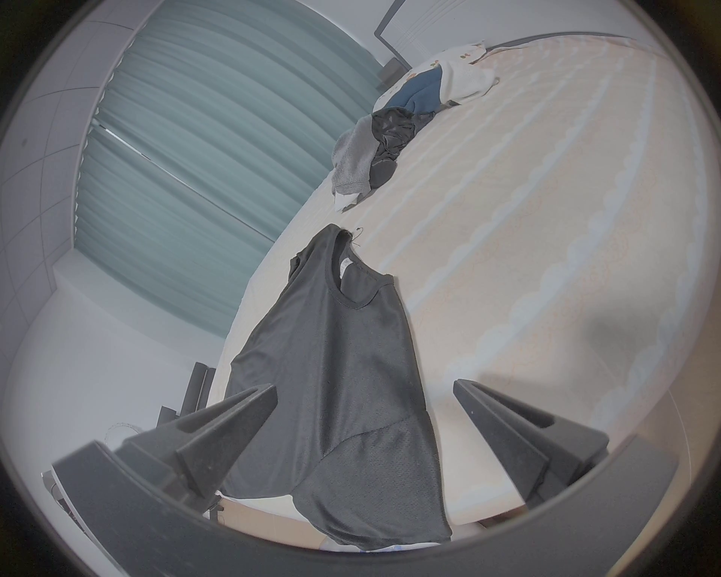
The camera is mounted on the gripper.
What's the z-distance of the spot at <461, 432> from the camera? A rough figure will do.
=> 4 inches
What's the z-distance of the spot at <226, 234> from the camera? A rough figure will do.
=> 60 inches
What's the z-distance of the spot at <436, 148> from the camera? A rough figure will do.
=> 11 inches
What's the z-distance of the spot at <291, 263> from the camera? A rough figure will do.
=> 19 inches
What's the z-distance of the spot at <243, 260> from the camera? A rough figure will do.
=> 68 inches
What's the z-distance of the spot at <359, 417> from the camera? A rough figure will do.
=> 6 inches
